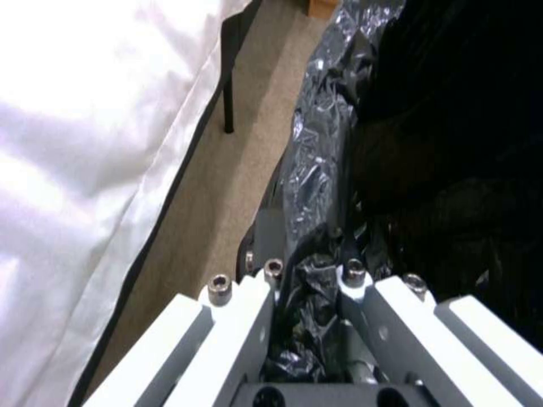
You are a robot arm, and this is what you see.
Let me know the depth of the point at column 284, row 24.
Roughly 40.7 inches.
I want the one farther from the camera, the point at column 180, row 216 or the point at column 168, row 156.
The point at column 180, row 216.
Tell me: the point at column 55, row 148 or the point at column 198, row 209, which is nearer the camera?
The point at column 55, row 148.
